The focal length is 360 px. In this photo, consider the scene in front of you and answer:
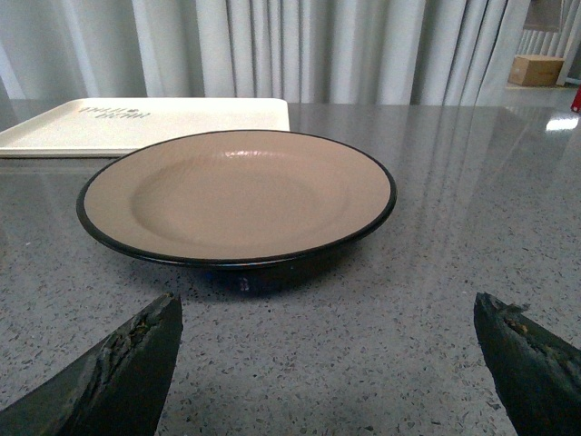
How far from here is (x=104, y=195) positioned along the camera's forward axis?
0.25 m

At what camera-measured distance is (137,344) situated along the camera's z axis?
0.08 m

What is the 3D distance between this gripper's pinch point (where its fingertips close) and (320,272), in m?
0.15

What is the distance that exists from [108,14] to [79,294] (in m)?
0.62

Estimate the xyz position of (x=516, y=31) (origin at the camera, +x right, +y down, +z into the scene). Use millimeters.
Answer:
(389, -330, 618)

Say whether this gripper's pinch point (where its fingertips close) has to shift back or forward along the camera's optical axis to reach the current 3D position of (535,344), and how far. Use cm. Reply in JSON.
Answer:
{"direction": "back", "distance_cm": 2.3}

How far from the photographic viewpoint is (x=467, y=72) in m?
0.66

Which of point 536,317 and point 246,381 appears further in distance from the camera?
point 536,317

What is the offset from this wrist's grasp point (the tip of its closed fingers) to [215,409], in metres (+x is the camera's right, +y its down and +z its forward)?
(-0.042, 0.062, 0.062)

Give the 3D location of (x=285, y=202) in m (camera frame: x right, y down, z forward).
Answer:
(-0.004, -0.016, 0.294)

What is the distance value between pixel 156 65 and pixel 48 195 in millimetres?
408

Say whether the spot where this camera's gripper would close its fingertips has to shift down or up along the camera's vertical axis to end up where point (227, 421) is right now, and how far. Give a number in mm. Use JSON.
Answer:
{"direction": "down", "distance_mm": 65}

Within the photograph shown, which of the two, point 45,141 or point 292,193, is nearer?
point 292,193

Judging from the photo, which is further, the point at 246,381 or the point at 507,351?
the point at 246,381

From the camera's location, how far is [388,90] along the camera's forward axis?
691 mm

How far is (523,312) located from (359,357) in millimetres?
111

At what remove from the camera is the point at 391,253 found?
0.27 metres

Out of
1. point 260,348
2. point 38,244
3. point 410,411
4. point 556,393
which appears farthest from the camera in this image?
point 38,244

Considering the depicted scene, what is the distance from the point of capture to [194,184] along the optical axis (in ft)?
1.02

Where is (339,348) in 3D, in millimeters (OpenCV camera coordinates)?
(26, 67, 192)

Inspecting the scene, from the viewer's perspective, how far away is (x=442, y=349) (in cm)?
19.2

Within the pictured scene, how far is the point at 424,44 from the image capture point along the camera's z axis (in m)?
0.66

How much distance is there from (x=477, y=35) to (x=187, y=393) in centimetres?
71.4

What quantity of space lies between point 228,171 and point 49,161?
0.25 metres

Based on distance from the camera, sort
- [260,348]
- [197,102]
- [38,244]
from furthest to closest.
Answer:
[197,102] > [38,244] > [260,348]

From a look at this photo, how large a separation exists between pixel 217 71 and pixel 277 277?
1.800ft

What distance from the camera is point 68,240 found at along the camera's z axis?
28.0 cm
